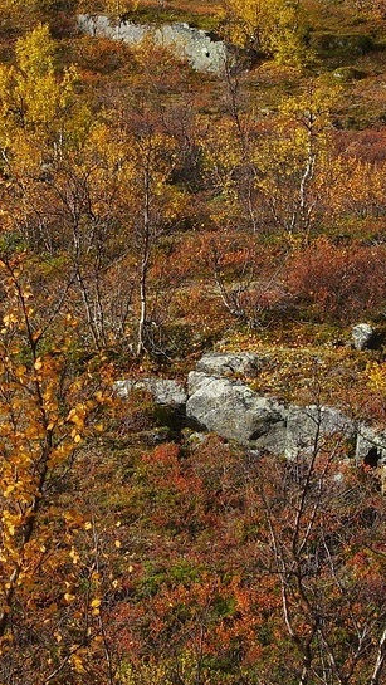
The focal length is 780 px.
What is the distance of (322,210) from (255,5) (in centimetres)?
2475

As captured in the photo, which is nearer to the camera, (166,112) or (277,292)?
(277,292)

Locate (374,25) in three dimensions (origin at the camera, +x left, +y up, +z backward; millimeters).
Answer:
(-12269, 21499, -51795)

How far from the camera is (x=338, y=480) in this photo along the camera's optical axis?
14.0 m

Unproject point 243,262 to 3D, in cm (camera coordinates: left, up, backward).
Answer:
(-153, 247, -2370)

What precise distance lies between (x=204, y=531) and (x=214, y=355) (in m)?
5.76

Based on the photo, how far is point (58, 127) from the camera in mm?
27528

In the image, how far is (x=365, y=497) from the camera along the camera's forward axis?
13.7 m

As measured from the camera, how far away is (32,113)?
2832 cm

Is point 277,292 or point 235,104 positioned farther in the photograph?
point 235,104

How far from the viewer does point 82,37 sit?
4866 cm

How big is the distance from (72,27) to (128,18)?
3762mm

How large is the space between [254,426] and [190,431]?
142 cm

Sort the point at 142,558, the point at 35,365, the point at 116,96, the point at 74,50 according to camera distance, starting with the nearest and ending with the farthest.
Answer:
the point at 35,365 → the point at 142,558 → the point at 116,96 → the point at 74,50

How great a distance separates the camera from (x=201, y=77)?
1723 inches

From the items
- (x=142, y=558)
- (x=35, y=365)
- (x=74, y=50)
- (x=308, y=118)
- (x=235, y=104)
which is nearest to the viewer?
(x=35, y=365)

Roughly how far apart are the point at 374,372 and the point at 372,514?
11.6 ft

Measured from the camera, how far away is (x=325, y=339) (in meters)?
18.9

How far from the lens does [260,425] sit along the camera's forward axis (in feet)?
51.9

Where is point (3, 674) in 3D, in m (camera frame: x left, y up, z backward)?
(1.94, -3.36, -8.25)

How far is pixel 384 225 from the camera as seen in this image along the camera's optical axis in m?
25.0

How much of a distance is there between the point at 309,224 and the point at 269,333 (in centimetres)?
726

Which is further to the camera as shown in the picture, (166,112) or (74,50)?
(74,50)
